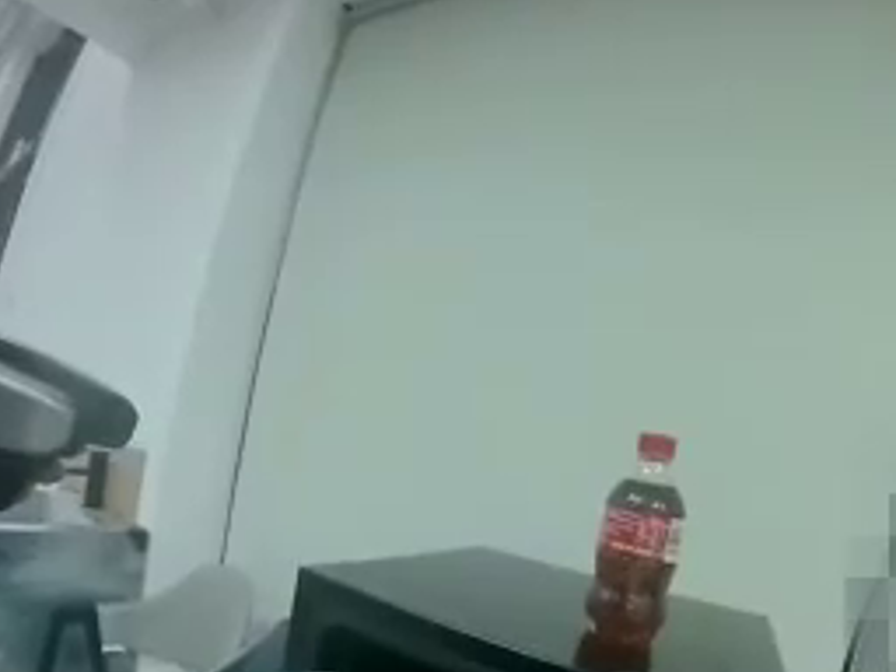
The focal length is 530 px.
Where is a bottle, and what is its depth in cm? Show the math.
Location: (635, 554)
Edge pixels: (595, 544), (677, 562)
Span in the image = √((677 - 595)² + (562 - 544)²) = 84 px
Actual span ≈ 6.1 cm
Depth = focal length · actual span / span in the image = 530 · 6.1 / 84 = 38.5 cm
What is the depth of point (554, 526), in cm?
102.8
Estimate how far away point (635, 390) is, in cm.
99.1
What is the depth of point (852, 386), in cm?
81.3
